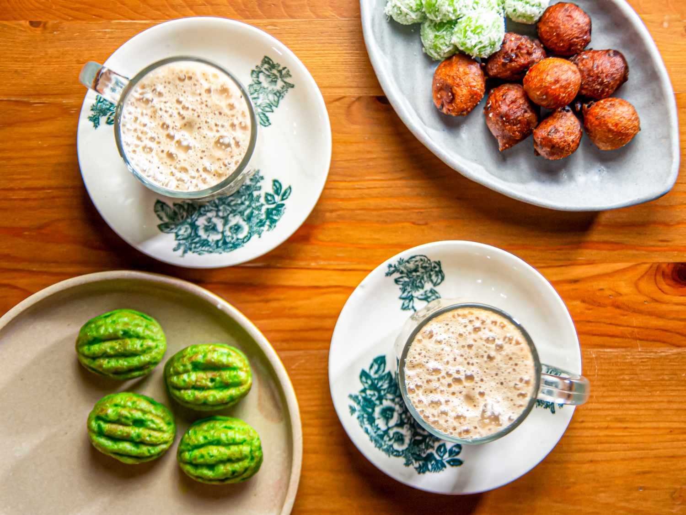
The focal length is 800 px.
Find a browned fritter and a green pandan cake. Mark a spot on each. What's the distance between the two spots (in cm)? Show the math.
Browned fritter: at (510, 115), depth ≈ 46.3 cm
Green pandan cake: at (120, 344), depth ≈ 45.4 cm
Difference across the image ≈ 25.8 cm
Depth difference = 46.3 − 45.4 = 0.9 cm
Total distance = √(difference across the image² + depth difference²) = √(25.8² + 0.9²) = 25.8 cm
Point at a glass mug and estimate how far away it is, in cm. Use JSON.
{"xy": [542, 385], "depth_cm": 43.6}
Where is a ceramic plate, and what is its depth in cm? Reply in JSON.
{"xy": [378, 365], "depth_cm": 46.6}
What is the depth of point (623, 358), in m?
0.494
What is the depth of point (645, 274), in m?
0.496
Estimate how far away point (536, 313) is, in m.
0.466
